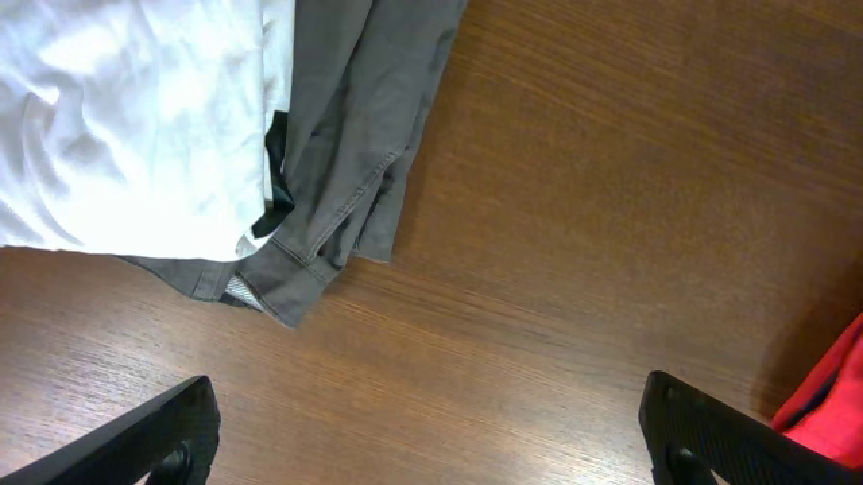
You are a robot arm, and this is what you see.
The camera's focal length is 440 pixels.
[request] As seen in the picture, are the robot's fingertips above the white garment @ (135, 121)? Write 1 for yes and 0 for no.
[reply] 0.
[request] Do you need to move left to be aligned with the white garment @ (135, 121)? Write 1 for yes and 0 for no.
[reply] 1
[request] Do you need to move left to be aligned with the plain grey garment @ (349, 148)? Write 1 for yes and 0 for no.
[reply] 1
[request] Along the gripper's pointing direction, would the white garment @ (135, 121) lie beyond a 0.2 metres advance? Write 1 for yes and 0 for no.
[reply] 0
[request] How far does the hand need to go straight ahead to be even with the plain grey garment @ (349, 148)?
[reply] 0.177 metres.
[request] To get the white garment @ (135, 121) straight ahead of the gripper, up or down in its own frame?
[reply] Up.
